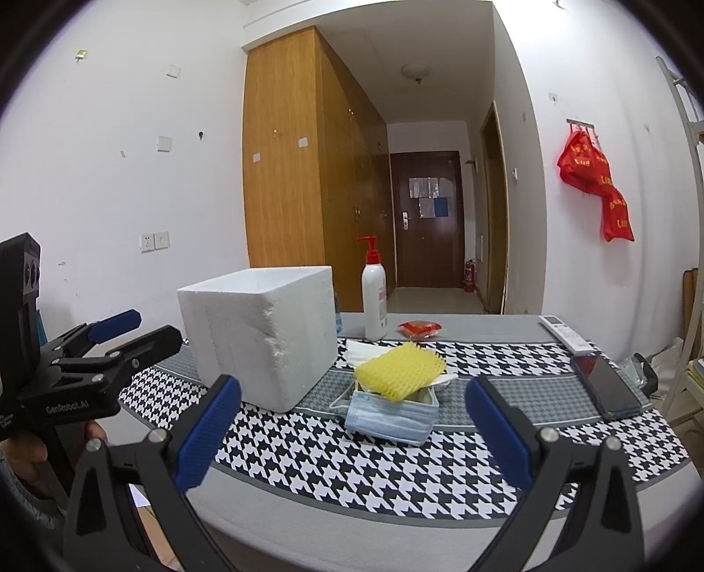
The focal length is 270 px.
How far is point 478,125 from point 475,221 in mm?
1441

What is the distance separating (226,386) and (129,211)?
1.344 metres

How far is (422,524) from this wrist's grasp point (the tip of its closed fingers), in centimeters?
15.8

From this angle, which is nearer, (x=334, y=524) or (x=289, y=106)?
(x=334, y=524)

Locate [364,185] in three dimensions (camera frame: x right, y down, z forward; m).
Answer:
(0.120, -1.101, 2.435)

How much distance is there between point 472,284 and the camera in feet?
11.711

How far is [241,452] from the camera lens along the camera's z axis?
0.813 ft

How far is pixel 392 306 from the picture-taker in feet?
10.710

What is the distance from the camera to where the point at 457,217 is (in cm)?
359.7

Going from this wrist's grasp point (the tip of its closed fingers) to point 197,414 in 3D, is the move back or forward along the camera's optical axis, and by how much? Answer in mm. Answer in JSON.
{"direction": "back", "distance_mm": 53}

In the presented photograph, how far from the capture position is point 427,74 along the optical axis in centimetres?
192.9

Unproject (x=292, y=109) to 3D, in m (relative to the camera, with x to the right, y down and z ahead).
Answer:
(-0.389, -1.235, 1.409)

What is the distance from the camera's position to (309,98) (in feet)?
4.450

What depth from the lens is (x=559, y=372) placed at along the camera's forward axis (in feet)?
1.073

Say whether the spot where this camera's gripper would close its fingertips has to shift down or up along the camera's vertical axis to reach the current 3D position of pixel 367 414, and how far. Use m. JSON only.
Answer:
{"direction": "down", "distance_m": 0.085}

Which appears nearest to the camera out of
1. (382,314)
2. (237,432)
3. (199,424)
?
(199,424)

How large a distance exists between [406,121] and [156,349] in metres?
4.322

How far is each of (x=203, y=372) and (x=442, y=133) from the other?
421.0cm

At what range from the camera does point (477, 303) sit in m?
3.068

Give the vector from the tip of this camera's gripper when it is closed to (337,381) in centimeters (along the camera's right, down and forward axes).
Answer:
(-2.4, 8.7, 26.5)

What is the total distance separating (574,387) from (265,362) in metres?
0.432

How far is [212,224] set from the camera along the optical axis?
1.430m

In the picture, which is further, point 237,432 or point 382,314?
point 382,314

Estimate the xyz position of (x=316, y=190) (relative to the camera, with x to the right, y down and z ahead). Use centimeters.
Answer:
(-21.7, -65.8, 152.6)

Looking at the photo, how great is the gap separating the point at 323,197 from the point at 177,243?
89.7 centimetres

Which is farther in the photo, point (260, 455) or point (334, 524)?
point (260, 455)

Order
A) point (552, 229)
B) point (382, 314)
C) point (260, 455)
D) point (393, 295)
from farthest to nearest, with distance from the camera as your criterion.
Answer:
point (393, 295), point (552, 229), point (382, 314), point (260, 455)
